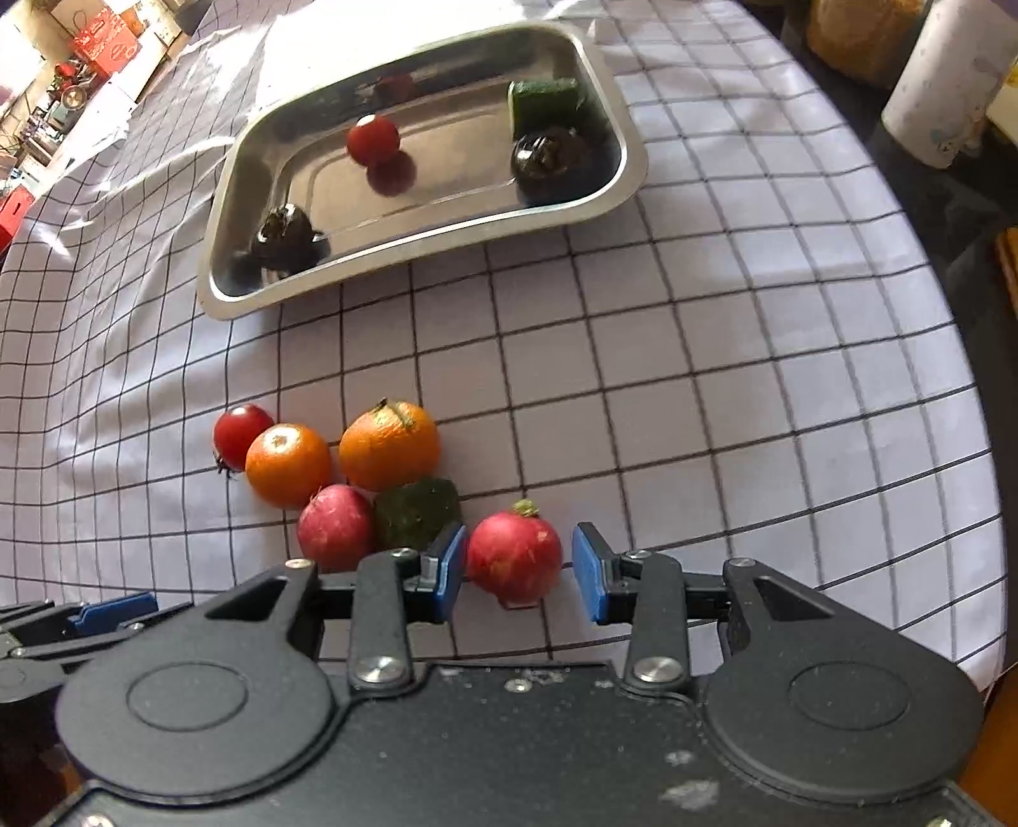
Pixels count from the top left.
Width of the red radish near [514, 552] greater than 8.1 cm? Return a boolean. False
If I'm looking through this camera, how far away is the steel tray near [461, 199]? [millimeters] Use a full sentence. From where the picture was taken, the steel tray near [461, 199] is about 242 mm away.
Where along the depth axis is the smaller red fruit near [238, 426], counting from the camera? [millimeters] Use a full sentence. The depth of the smaller red fruit near [238, 426] is 203 mm.
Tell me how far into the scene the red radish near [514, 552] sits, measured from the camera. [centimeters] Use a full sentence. The red radish near [514, 552] lies at roughly 16.2 cm from the camera.
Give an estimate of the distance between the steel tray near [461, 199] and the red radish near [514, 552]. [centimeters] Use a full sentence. The actual distance between the steel tray near [461, 199] and the red radish near [514, 552] is close to 18.8 cm.
